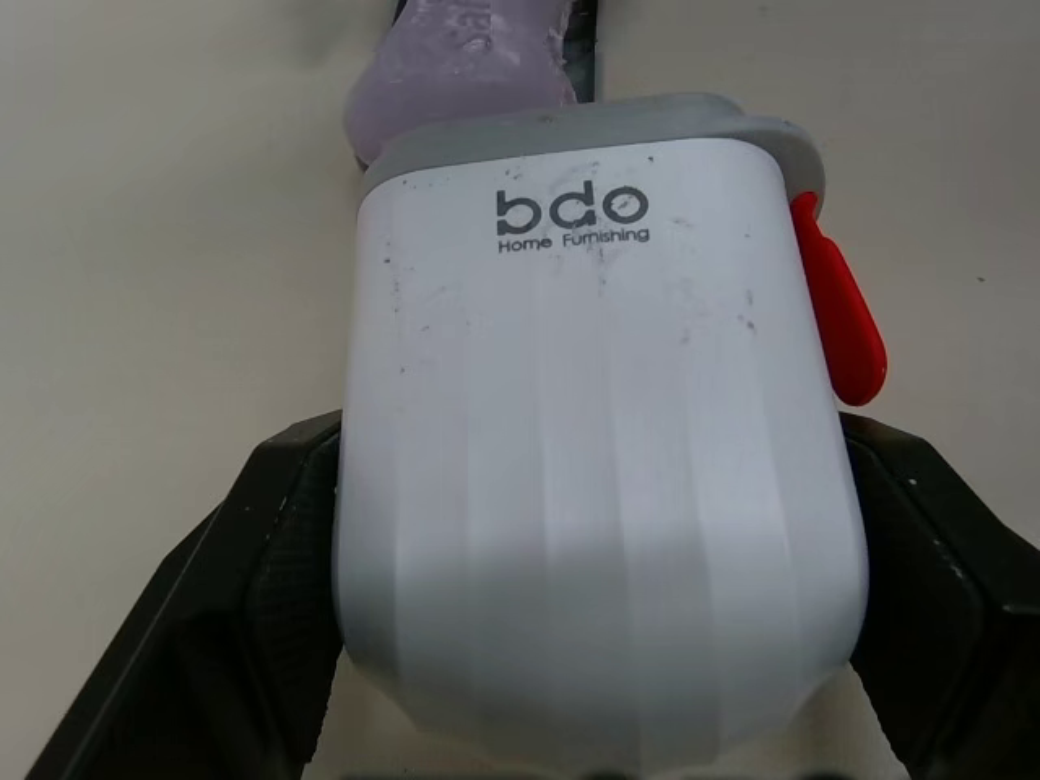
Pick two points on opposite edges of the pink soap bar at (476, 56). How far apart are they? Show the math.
Real size ≈ 4.6 cm
Edges: (352, 93), (564, 30)
Size in pixels = √((564 - 352)² + (93 - 30)²) = 221 px
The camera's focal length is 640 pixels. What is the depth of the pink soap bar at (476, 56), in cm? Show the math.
Distance = focal length × real size / size in pixels = 640 × 4.6 / 221 = 13.3 cm
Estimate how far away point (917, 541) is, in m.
0.065
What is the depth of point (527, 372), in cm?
7.2
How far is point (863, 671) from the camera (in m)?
0.075
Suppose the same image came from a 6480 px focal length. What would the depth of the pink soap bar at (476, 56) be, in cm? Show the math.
Distance = focal length × real size / size in pixels = 6480 × 4.6 / 221 = 134.9 cm
